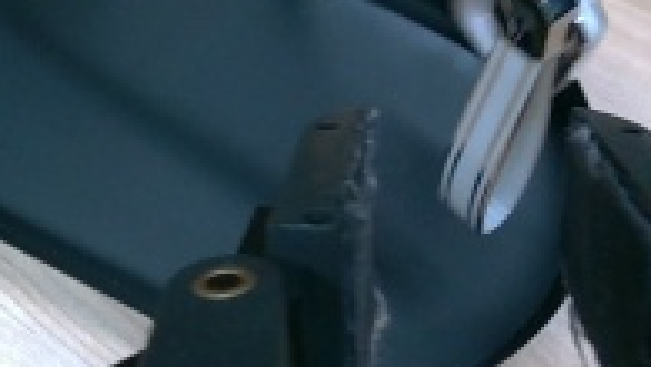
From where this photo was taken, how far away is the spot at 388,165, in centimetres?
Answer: That's 26.8 cm.
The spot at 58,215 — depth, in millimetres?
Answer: It's roughly 269 mm from the lens.
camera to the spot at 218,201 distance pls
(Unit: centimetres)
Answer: About 26.8 cm.
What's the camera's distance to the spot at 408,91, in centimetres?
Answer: Close to 27.5 cm.
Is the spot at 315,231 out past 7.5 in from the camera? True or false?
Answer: false
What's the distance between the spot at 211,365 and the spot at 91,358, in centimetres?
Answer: It's about 20.8 cm.
